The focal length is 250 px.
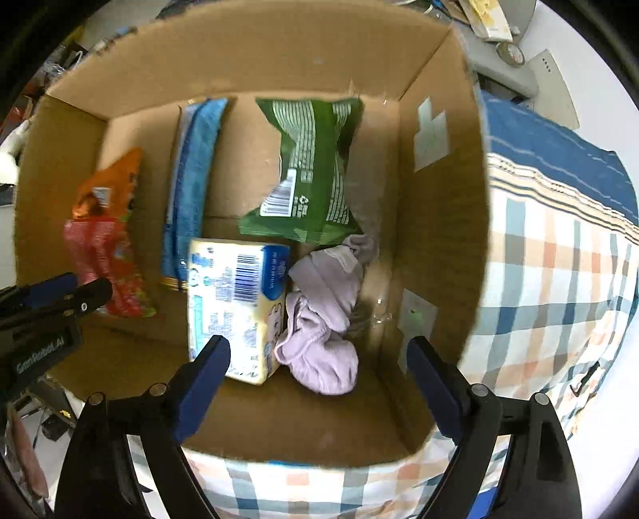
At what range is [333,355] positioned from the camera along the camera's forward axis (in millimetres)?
141

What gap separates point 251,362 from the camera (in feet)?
0.470

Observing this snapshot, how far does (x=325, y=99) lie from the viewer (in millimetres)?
164

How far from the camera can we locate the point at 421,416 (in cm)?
10.9

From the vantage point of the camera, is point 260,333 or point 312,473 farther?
point 312,473

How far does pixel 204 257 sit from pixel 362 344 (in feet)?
0.445

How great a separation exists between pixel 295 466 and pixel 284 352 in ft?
0.231

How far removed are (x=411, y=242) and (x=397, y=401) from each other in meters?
0.107

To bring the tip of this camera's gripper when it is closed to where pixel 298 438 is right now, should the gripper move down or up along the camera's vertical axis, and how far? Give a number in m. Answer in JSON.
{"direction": "down", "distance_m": 0.055}

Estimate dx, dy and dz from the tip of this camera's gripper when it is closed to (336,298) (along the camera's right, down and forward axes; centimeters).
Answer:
(1.0, -2.0, 2.1)

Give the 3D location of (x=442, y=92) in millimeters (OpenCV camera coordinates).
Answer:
(71, -102, 100)

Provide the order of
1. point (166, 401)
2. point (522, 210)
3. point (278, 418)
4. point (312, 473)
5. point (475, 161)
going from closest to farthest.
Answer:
point (166, 401), point (475, 161), point (278, 418), point (522, 210), point (312, 473)

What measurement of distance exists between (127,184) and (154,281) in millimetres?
88

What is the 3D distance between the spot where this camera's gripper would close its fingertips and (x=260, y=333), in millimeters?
37

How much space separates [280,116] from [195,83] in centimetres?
9.6

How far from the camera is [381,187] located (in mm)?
176

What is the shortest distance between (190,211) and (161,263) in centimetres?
6.0

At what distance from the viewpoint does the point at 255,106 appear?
0.164m

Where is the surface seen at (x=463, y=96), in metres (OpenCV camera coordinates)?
(0.072, -0.087, 0.083)

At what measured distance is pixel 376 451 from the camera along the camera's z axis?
0.339ft

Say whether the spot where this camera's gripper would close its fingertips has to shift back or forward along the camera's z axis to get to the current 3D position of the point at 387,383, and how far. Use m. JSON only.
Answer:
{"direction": "forward", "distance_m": 0.034}

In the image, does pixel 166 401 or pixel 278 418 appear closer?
pixel 166 401

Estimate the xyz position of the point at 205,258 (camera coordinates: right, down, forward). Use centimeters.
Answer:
(-6.9, -0.8, 14.1)

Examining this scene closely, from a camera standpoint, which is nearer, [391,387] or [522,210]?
[391,387]

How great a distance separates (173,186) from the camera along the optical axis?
0.151 m

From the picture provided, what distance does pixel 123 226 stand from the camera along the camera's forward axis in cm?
13.6

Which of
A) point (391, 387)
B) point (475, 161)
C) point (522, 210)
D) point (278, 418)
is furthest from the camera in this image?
point (522, 210)
